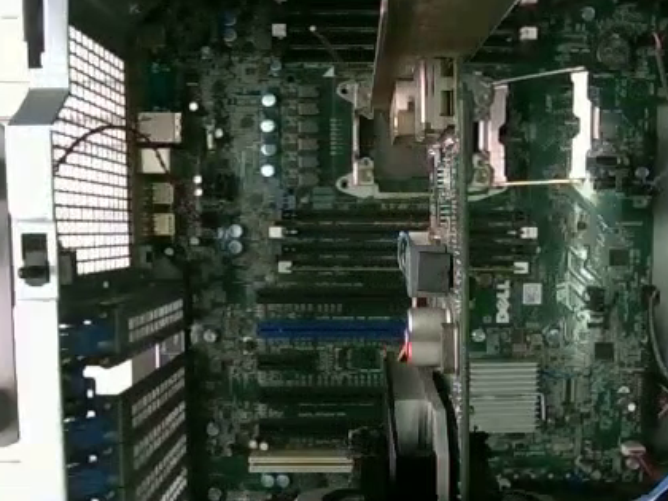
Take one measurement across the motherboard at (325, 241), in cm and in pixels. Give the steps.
True span ≈ 30.4 cm
Opposite edges: (147, 241), (651, 241)
Span in pixels = 651 − 147 = 504 px
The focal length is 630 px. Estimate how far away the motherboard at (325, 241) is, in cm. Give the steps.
Distance from the camera = focal length × true span ÷ span in pixels = 630 × 30.4 ÷ 504 = 38.0 cm
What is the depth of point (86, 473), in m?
0.267
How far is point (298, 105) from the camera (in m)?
0.375
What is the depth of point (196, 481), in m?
0.393
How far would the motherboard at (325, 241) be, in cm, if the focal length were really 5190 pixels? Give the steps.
Distance from the camera = focal length × true span ÷ span in pixels = 5190 × 30.4 ÷ 504 = 313.0 cm
